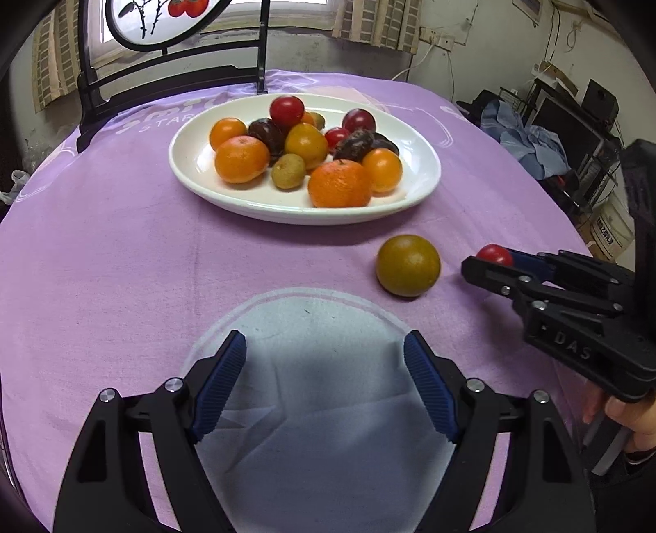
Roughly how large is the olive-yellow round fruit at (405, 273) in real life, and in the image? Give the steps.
True size ≈ 3.6 cm
Edges: (399, 296), (416, 235)
Apparent size = √((416 − 399)² + (296 − 235)²) = 63 px
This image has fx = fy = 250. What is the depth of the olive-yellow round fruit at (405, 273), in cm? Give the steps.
Distance = focal length × true size / apparent size = 250 × 3.6 / 63 = 14.3 cm
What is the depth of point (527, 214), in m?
0.238
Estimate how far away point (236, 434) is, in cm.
9.6
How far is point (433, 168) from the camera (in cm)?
19.9
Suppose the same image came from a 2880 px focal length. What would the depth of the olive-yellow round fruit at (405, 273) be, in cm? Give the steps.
Distance = focal length × true size / apparent size = 2880 × 3.6 / 63 = 164.6 cm
